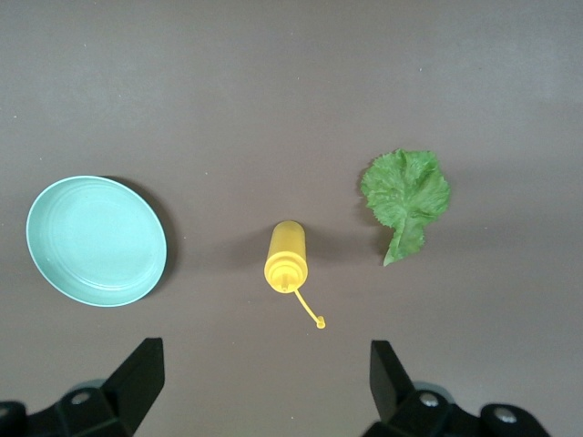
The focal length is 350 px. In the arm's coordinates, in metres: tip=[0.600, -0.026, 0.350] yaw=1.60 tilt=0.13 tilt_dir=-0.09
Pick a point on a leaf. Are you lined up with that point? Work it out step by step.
Leaf: at (404, 186)
Where the gripper would land: (287, 201)
Gap right in the picture ~ 0.162 m
Gap up in the picture ~ 0.022 m
Picture right, in the arm's axes = (cos(yaw), sin(yaw)) = (cos(1.60), sin(1.60)) = (-0.029, 1.000)
Picture up, in the arm's axes = (-sin(yaw), cos(yaw)) = (-1.000, -0.029)
Move = gap right * picture right + gap up * picture up = 0.162 * (-0.029, 1.000) + 0.022 * (-1.000, -0.029) = (-0.027, 0.161) m
Goal = tip + move = (0.600, -0.026) + (-0.027, 0.161) = (0.573, 0.135) m
Length of the move = sqrt((-0.027)**2 + 0.161**2) = 0.163 m
Lined up (within 0.02 m)? 0.163 >= 0.02, so no
